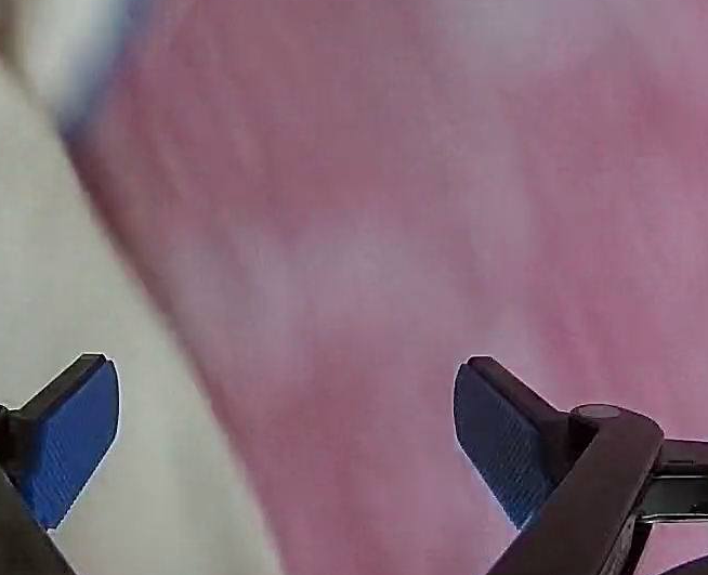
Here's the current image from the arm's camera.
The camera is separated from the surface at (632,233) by 21.0 cm.
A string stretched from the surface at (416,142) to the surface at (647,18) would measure 7.8 cm.
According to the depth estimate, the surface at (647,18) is 20.7 cm from the camera.
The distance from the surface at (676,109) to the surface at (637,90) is 1.2 cm.
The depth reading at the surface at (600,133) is 21.3 cm.
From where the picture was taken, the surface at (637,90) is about 20.9 cm away.
